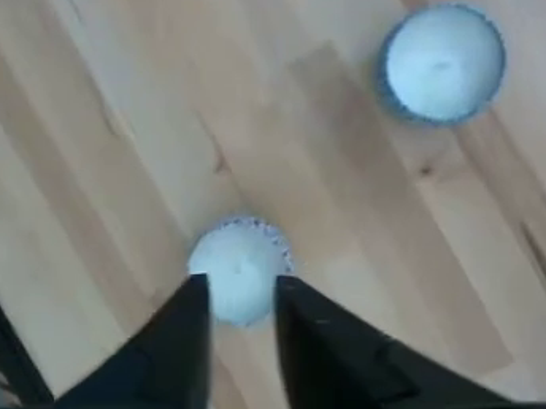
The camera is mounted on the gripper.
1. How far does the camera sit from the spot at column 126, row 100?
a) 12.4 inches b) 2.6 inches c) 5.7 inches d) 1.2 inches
a) 12.4 inches
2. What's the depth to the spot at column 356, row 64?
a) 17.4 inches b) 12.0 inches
b) 12.0 inches
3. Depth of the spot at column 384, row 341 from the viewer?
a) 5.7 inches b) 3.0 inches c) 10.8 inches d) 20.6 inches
b) 3.0 inches
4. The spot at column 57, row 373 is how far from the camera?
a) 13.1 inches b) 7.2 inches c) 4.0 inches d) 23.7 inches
a) 13.1 inches
